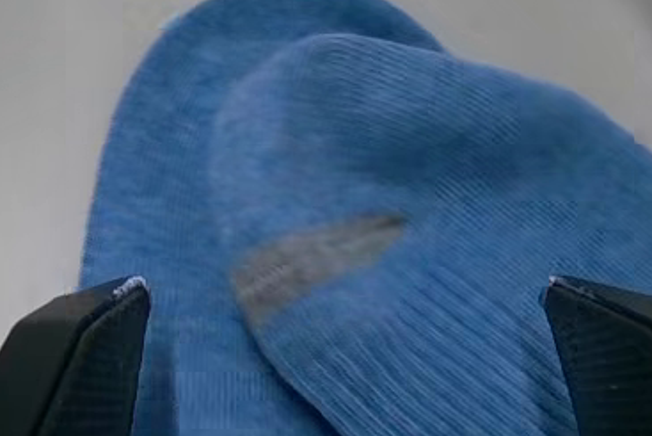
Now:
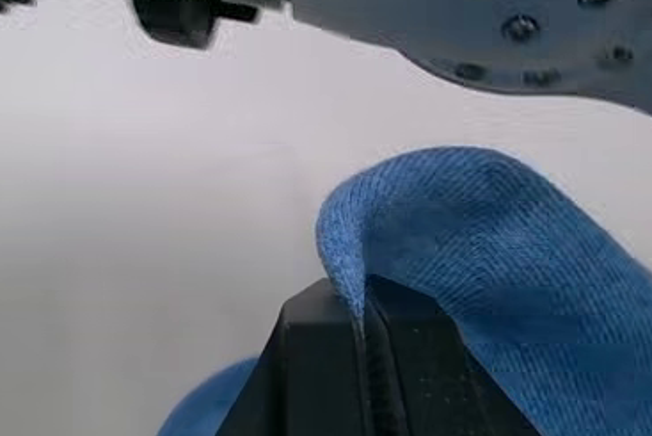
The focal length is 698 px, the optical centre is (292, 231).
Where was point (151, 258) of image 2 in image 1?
out of view
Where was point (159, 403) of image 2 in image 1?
[154, 29]
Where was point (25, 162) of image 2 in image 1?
out of view
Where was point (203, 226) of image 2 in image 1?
out of view
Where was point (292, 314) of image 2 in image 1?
on the gripper
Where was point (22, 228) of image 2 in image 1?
out of view
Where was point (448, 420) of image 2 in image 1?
on the gripper
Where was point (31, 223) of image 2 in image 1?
out of view
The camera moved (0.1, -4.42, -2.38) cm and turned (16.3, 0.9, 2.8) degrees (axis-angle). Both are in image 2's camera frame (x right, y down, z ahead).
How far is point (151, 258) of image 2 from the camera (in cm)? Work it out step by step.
In image 1: out of view, so can't triangulate
Depth: about 22.5 cm
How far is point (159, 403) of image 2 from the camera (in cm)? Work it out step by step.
In image 1: (154, 29)
Lens distortion: small
With the camera's turn undone = (154, 29) rotated by (-16.3, -0.9, -2.8) degrees = (143, 239)
Disparity in y = 239 - 403 = -164 px
Pixels from centre = 239 - 231 = 8 px
Depth = (focal length * move down - pixels from centre * move ahead) / disparity = (698 * (-4.42) - 8 * (-2.38)) / (-164) = (-3085.16 - (-19.04)) / (-164) = -3066.12 / (-164) = 18.7 cm
